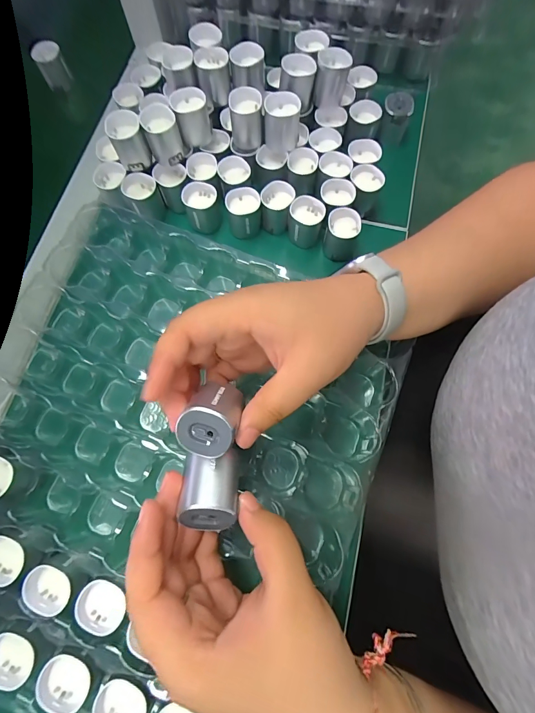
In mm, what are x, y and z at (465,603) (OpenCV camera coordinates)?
(99, 124, 180)

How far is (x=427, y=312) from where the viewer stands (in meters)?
0.240

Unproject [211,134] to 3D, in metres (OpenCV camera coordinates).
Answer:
(-0.052, -0.205, 0.332)

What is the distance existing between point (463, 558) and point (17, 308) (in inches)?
13.48

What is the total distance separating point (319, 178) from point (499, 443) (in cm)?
26.0

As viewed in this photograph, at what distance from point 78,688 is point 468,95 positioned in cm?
175.5

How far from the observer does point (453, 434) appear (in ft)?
0.664

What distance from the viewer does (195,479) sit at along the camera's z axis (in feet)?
0.607

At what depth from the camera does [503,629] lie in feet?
0.526

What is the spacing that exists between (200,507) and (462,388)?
155 millimetres

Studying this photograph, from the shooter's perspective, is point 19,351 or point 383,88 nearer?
point 19,351

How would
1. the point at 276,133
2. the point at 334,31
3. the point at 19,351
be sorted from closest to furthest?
the point at 19,351
the point at 276,133
the point at 334,31

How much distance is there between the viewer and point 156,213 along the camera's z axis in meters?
0.329

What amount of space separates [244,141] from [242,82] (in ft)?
0.186

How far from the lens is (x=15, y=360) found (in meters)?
0.282

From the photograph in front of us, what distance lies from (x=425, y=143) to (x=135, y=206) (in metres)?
1.250

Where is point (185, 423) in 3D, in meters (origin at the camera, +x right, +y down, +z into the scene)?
(-0.041, 0.034, 0.181)

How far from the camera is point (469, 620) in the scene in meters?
0.177

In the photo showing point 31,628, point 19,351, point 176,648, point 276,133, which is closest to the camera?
point 176,648

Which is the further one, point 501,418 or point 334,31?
point 334,31

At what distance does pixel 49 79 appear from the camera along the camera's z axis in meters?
0.408

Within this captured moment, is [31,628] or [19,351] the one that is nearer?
[31,628]

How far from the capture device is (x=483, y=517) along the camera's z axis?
174mm
